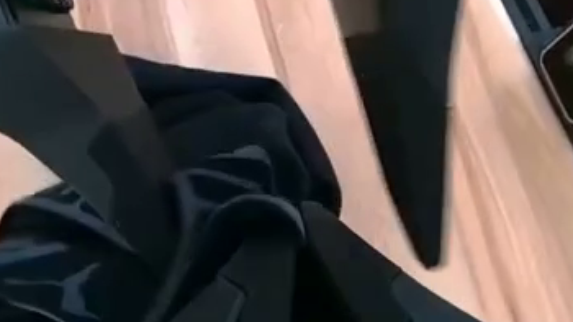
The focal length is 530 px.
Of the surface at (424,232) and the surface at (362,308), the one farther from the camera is the surface at (424,232).
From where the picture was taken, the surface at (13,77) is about 83 millimetres away.
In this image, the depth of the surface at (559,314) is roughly 258 millimetres.
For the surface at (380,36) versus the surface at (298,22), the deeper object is the surface at (298,22).
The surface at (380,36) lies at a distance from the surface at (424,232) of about 42 millimetres.
